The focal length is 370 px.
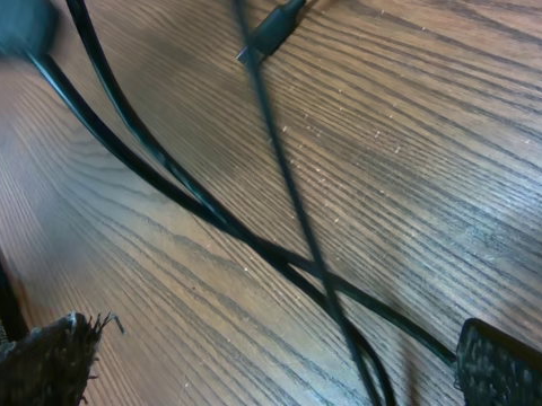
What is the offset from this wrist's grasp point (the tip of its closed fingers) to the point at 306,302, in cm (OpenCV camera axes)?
(1.5, 1.5, 8.5)

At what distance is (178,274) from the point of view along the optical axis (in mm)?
238

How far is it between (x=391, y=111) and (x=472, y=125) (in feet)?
0.117

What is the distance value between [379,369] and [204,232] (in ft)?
0.411

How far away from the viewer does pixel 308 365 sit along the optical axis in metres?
0.175

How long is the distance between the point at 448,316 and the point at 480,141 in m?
0.070

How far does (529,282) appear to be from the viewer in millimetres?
128

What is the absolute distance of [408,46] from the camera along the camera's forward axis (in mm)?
165

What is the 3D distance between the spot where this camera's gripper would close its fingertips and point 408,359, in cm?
8.2

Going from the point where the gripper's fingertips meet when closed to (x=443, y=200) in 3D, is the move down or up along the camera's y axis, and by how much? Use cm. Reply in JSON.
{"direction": "up", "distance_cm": 3.6}

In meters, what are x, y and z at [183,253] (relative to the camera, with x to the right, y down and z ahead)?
(-0.056, 0.032, 0.237)

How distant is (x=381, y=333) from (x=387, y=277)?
2.4 centimetres

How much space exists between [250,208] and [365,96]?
0.086 metres

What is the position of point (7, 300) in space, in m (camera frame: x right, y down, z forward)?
(-0.264, 0.098, 0.372)

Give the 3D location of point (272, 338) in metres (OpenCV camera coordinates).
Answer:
(0.001, 0.070, 0.189)

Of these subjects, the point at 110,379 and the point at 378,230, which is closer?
the point at 378,230

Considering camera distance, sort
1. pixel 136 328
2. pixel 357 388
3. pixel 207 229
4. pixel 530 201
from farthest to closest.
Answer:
pixel 136 328, pixel 207 229, pixel 357 388, pixel 530 201

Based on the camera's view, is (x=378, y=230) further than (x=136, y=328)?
No

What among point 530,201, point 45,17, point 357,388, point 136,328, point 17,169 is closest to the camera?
point 45,17

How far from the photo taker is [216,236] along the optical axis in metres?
0.222

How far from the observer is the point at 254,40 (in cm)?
22.1

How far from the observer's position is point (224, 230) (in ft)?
0.717

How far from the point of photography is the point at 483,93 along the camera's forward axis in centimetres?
14.4

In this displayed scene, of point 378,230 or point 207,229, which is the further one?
point 207,229

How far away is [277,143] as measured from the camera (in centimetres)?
20.3

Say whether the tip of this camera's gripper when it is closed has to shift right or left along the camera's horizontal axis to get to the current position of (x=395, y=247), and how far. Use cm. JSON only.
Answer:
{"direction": "right", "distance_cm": 5.2}

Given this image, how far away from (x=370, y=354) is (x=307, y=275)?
4.6cm
